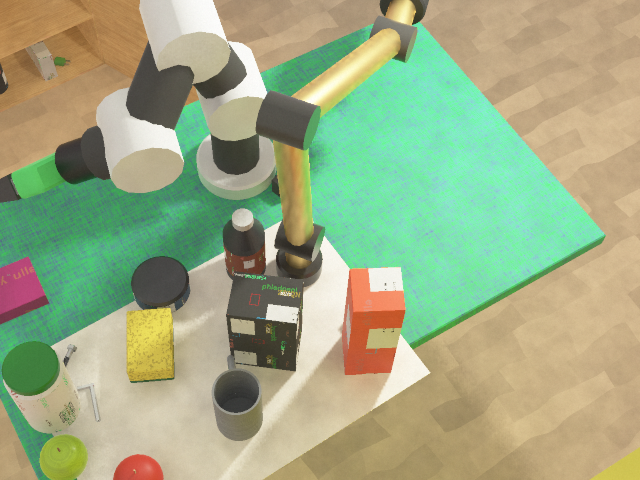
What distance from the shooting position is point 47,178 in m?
1.315

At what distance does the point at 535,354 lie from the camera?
2.293 m

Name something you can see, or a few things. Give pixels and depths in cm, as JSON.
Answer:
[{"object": "mug", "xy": [236, 399], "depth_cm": 136.6}, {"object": "bottle", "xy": [244, 244], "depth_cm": 137.7}]

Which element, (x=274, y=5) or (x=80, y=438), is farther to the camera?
(x=274, y=5)

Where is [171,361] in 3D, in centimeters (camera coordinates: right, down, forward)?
(-20.8, 17.0, 135.8)

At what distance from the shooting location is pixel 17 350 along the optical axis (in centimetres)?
123.9

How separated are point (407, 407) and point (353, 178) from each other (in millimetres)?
816

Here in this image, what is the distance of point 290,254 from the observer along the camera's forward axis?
4.642ft

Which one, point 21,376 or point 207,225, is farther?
point 207,225

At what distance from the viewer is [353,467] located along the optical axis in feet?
7.017

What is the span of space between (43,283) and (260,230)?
347mm

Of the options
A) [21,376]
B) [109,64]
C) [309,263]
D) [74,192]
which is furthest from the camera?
[109,64]

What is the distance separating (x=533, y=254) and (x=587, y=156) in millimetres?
1179

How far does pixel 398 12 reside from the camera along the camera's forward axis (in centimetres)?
141.4

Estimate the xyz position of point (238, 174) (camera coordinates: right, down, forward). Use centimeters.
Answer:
(-12.9, -10.3, 152.7)

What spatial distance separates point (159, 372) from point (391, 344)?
32.8cm

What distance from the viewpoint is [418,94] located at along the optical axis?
166.8 centimetres

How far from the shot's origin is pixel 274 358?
1365 millimetres
